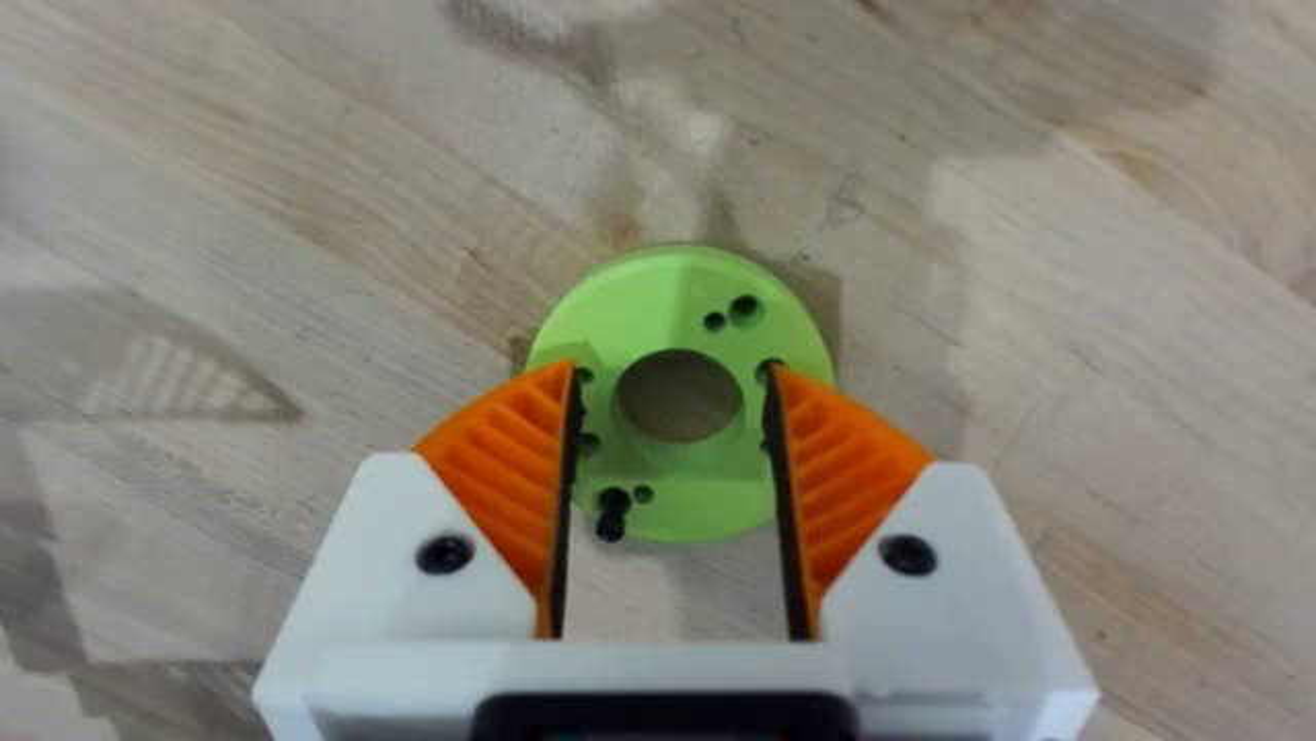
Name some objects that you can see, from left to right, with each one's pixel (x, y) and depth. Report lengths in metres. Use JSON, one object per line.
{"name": "black screw", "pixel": [443, 554], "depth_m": 0.099}
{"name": "black screw", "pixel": [613, 503], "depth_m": 0.217}
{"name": "green plastic disc", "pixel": [726, 307], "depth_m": 0.200}
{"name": "black screw", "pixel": [905, 554], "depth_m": 0.096}

